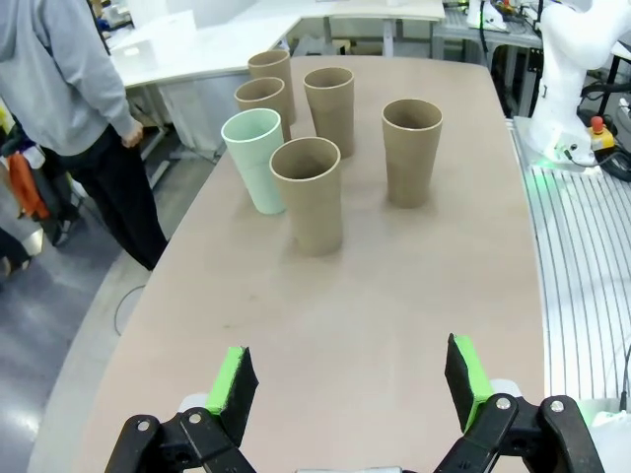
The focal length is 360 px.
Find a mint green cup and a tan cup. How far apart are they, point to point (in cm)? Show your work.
Mint green cup: at (250, 148), depth ≈ 48.1 cm
Tan cup: at (412, 165), depth ≈ 49.2 cm
Offset in the image plane ≈ 23.0 cm
Depth offset = 49.2 - 48.1 = 1.1 cm
Straight-line distance = sqrt(offset in the image plane^2 + depth offset^2) = sqrt(23.0^2 + 1.1^2) = 23.0 cm
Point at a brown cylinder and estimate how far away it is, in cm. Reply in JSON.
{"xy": [331, 115], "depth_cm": 58.5}
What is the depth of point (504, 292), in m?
0.452
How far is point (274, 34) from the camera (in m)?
1.264
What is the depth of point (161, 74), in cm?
118.6
